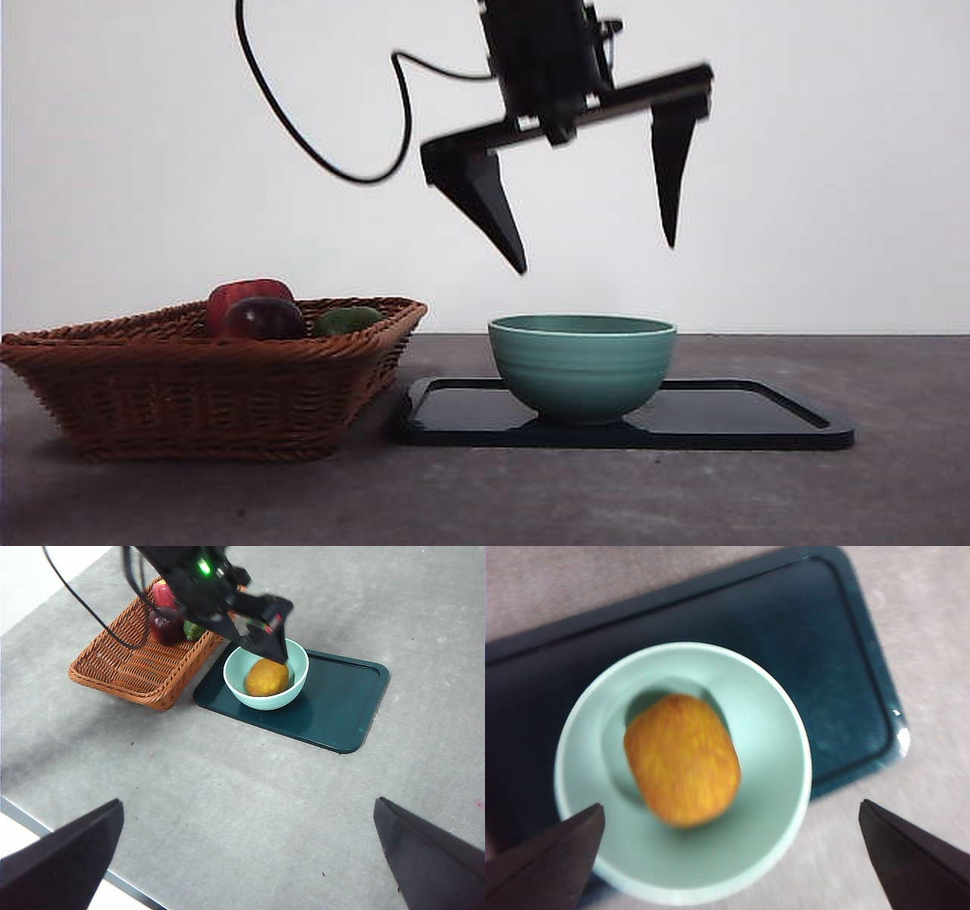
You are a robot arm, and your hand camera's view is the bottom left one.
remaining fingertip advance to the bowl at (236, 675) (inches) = 15.0
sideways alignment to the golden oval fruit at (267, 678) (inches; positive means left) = -1.0
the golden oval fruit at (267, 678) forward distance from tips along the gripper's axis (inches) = 14.0
